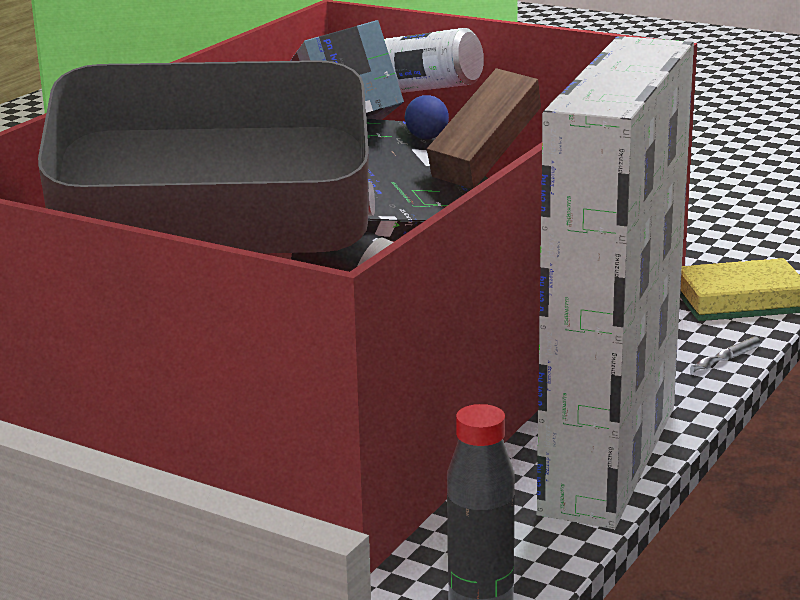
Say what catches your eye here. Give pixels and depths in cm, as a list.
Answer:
- sponge (740,289): 142.5 cm
- block (484,128): 138.5 cm

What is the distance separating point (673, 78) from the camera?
110.4 cm

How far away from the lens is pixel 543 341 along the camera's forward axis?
1.08m

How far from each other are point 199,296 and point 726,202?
2.656ft

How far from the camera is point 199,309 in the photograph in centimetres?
105.5

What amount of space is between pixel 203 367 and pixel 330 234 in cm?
16.7

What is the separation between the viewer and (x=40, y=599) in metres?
0.88

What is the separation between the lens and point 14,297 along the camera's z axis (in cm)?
114.1

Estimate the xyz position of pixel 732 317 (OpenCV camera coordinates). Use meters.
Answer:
(0.297, 0.016, 1.430)

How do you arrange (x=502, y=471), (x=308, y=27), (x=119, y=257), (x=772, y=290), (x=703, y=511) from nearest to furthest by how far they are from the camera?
(x=502, y=471), (x=119, y=257), (x=772, y=290), (x=308, y=27), (x=703, y=511)

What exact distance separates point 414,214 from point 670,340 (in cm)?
24.4

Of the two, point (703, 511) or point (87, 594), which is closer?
point (87, 594)

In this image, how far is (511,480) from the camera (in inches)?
39.31

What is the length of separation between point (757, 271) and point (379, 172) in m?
0.37

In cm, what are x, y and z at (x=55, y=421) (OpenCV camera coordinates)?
(-25.2, 8.9, 116.9)

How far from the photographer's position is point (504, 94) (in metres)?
1.41

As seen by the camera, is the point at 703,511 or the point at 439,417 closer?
the point at 439,417

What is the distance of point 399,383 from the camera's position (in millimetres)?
1061
